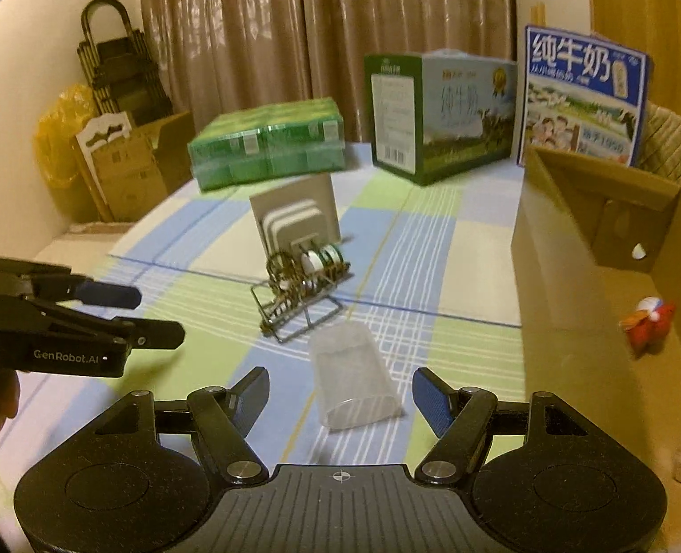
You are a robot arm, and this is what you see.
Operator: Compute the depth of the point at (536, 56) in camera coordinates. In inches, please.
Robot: 15.5in
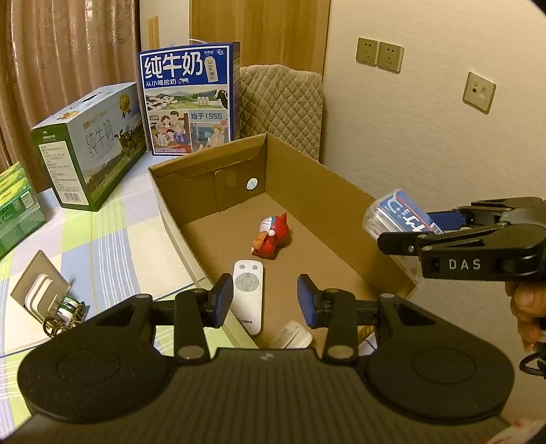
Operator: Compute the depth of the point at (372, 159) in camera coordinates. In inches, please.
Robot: 32.2in
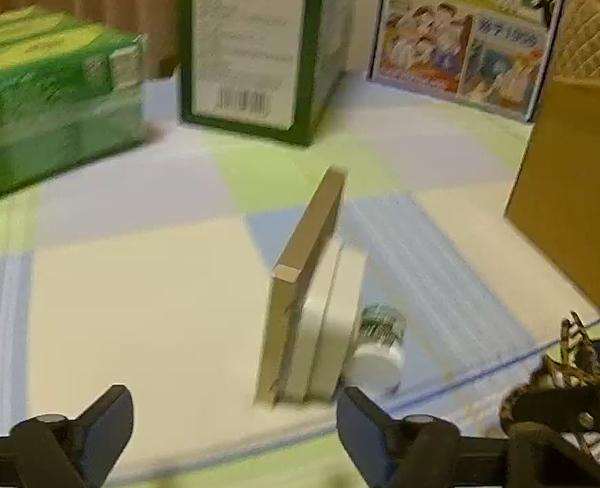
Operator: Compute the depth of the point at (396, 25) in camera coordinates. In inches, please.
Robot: 22.6in
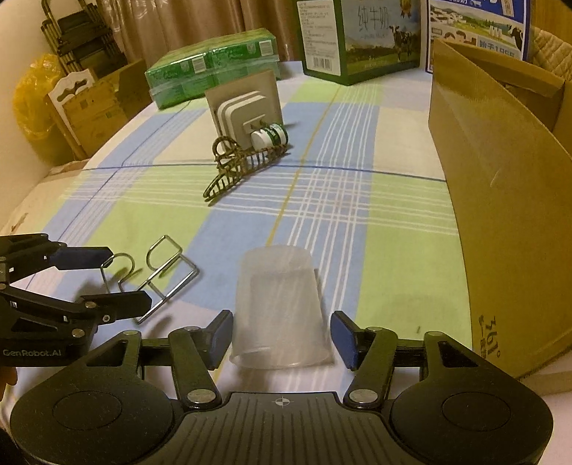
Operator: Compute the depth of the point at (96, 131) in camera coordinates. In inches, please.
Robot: 39.5in
